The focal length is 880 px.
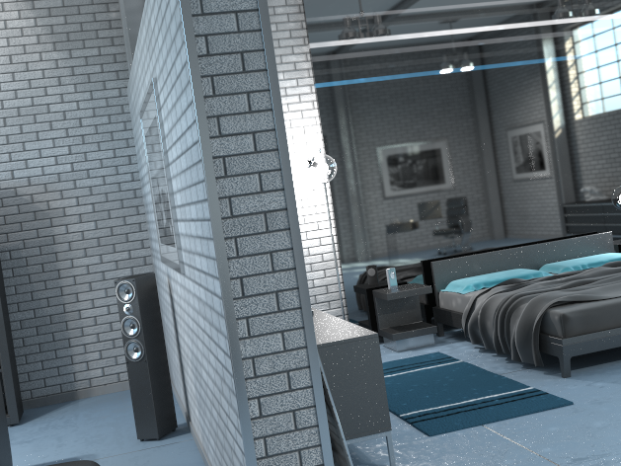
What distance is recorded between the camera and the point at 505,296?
6437 mm

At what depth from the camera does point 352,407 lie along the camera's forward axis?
170 inches

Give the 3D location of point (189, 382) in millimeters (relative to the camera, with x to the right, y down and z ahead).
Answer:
(-734, 905, 5352)

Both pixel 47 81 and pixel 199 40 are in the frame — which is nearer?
pixel 199 40

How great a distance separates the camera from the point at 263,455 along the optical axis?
3136mm

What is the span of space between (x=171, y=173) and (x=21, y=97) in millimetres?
3350

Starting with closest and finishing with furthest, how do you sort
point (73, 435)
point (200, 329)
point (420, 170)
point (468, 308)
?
1. point (200, 329)
2. point (73, 435)
3. point (468, 308)
4. point (420, 170)

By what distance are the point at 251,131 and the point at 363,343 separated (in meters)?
1.60

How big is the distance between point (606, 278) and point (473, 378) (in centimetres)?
133

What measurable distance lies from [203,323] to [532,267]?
187 inches

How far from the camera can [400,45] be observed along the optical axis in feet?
25.7

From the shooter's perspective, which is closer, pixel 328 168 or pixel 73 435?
pixel 73 435

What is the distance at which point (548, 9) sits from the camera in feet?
26.8

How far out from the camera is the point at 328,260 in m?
7.84

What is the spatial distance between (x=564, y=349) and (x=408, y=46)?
3.38 metres

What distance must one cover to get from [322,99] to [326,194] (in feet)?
3.02

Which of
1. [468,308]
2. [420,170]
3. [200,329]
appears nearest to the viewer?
[200,329]

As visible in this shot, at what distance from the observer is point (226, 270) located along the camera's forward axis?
3.09 m

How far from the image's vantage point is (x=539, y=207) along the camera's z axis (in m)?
8.16

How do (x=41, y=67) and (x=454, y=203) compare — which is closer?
(x=41, y=67)

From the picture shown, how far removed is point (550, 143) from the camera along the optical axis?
817 centimetres

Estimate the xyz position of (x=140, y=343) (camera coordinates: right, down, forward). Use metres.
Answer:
(-1.07, 0.69, 5.58)

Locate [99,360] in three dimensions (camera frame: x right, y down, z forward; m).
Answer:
(-1.76, 1.06, 7.39)
